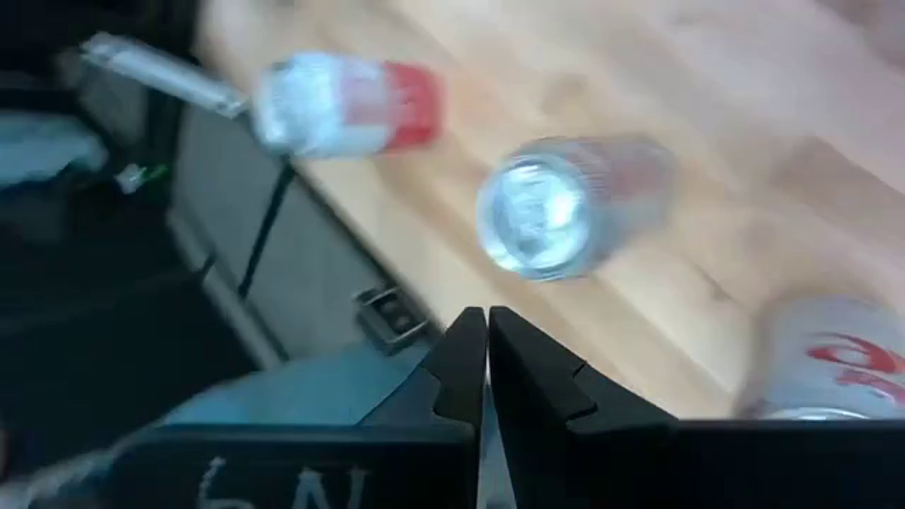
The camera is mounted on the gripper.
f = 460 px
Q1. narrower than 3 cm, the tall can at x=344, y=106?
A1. No

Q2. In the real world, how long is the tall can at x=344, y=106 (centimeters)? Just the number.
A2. 13.1

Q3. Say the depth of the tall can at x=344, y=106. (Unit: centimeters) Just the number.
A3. 27.6

